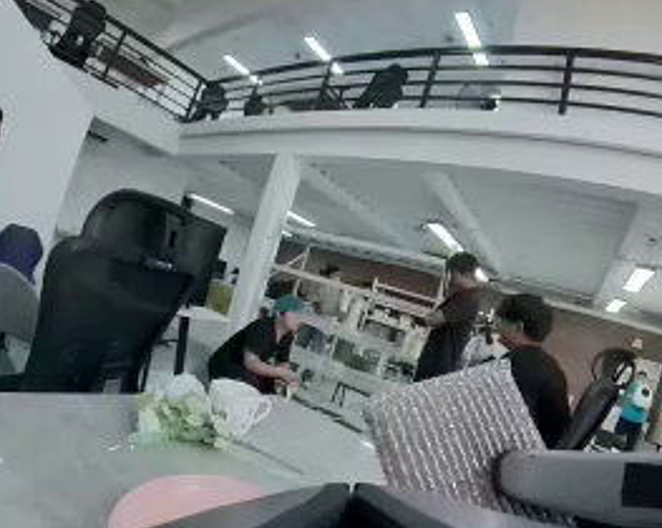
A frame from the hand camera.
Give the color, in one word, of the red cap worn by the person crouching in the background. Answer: Green
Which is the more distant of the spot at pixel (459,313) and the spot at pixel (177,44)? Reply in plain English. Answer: The spot at pixel (177,44) lies farther out.
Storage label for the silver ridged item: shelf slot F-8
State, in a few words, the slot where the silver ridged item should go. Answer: Shelf slot F-8
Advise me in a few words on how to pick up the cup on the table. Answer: Grip it gently by the handle.
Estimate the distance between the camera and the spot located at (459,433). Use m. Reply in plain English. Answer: That's 0.17 metres.
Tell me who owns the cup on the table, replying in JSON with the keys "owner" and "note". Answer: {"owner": null, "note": "The photo can't show who owns the cup."}
